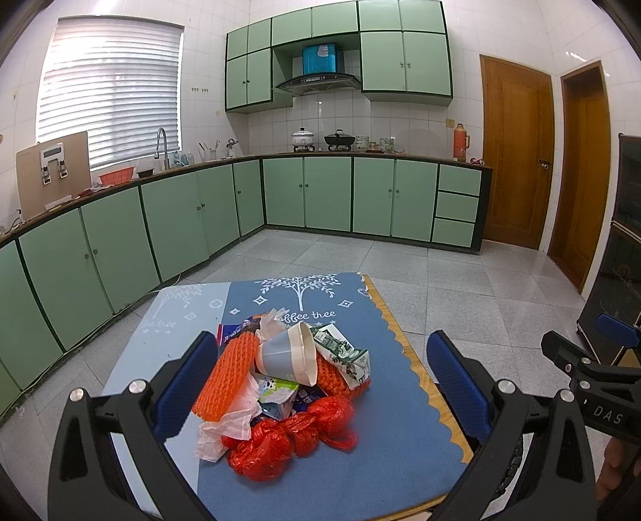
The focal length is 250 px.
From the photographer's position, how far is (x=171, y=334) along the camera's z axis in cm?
42.8

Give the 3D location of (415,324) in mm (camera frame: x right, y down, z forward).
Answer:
(483, 324, 1195)

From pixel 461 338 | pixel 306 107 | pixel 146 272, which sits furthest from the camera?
pixel 306 107

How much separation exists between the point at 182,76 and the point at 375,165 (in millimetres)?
2027

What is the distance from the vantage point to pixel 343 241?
2.239 metres

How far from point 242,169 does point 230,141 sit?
0.675m

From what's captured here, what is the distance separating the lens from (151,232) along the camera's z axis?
4.419 feet

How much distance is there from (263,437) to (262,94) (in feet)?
8.881

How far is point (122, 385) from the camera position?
29.5cm

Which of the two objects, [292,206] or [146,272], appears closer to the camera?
[146,272]

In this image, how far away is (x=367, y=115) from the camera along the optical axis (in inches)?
88.59

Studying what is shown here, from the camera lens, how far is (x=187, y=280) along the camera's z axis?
64.50 inches

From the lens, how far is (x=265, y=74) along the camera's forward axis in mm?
2004

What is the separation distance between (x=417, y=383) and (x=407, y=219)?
1.889m

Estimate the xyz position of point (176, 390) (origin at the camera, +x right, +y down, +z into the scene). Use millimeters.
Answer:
(-51, 46, 71)

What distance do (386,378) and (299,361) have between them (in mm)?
145

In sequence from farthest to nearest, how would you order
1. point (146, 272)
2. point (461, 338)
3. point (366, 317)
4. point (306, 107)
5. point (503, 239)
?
point (306, 107)
point (503, 239)
point (146, 272)
point (461, 338)
point (366, 317)

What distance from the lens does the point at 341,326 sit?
18.19 inches

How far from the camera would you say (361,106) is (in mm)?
2238

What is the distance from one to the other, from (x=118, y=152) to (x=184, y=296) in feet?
5.696

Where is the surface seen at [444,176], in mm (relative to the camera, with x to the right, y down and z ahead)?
(986, -670, 1774)

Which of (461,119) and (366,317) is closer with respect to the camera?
(366,317)

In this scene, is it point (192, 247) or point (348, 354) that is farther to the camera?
point (192, 247)
